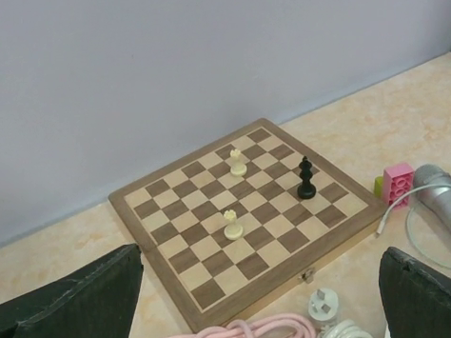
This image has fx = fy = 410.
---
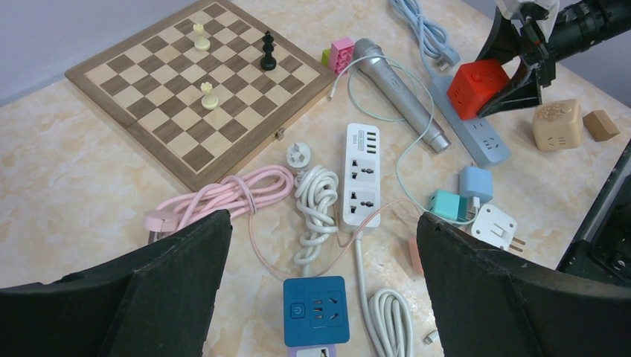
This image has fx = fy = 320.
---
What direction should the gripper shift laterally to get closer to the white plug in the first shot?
Right.

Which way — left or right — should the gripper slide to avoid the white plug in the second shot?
Left.

